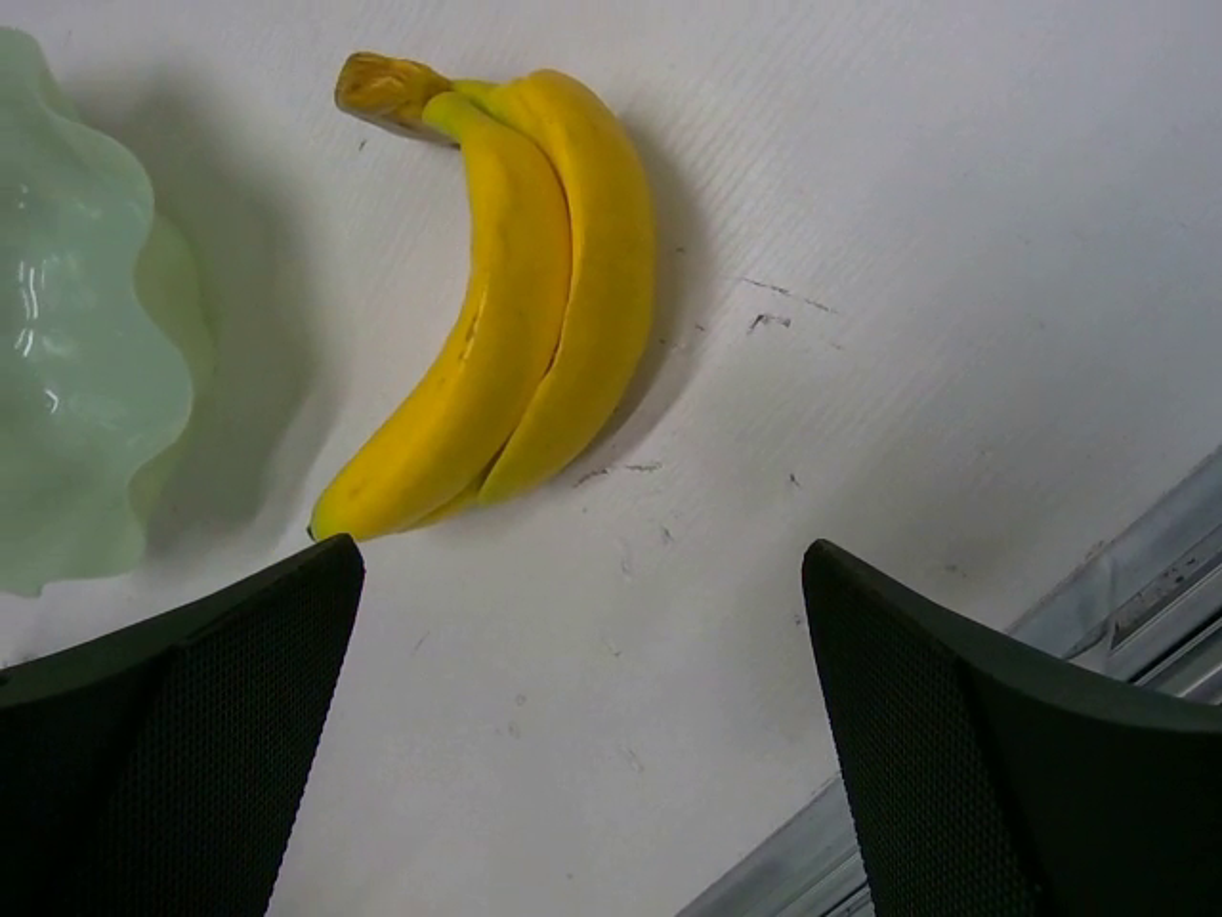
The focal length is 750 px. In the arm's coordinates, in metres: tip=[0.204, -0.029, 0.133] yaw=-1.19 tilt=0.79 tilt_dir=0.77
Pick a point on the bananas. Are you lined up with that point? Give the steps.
Bananas: at (499, 304)
Going straight down, the gripper lands at: (721, 461)
Error right in the image ≈ -0.047 m
Error up in the image ≈ 0.051 m
Image right, in the arm's axes = (cos(yaw), sin(yaw)) = (cos(-1.19), sin(-1.19)) = (0.372, -0.928)
Image up, in the arm's axes = (-sin(yaw), cos(yaw)) = (0.928, 0.372)
Move = error right × image right + error up × image up = -0.047 × (0.372, -0.928) + 0.051 × (0.928, 0.372) = (0.030, 0.063) m
Target = tip + move = (0.204, -0.029) + (0.030, 0.063) = (0.234, 0.034) m
Distance to move = √(0.030² + 0.063²) = 0.070 m
Lined up (within 0.02 m)? 0.070 ≥ 0.02, so no
